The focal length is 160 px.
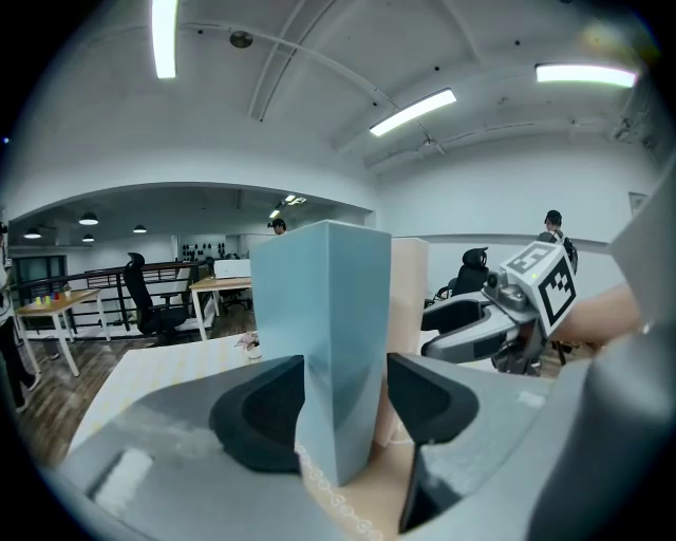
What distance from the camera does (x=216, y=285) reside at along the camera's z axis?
1.51 meters

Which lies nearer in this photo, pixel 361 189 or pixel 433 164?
pixel 433 164

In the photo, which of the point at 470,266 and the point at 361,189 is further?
the point at 361,189

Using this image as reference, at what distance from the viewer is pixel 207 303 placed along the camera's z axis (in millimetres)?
2515

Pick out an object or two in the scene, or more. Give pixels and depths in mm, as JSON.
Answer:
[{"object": "blue box", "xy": [329, 337], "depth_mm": 80}]

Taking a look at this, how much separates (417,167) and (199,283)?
4.10 m

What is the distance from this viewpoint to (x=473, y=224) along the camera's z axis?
2.09m

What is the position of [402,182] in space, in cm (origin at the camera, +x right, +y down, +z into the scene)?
(122.1, -197.1, 294.6)

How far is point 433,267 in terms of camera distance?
277.4 cm

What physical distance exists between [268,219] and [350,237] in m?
6.64

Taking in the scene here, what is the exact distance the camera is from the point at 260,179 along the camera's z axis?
202.5cm

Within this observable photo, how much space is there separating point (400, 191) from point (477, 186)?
150.3 cm

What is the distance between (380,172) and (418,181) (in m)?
1.04

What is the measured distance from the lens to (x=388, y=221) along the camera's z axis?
11.001 ft

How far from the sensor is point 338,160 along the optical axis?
2764 millimetres

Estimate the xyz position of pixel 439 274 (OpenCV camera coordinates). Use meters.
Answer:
(1.757, -0.040, 2.688)

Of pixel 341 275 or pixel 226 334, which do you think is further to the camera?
pixel 226 334

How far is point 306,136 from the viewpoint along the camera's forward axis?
230.3cm
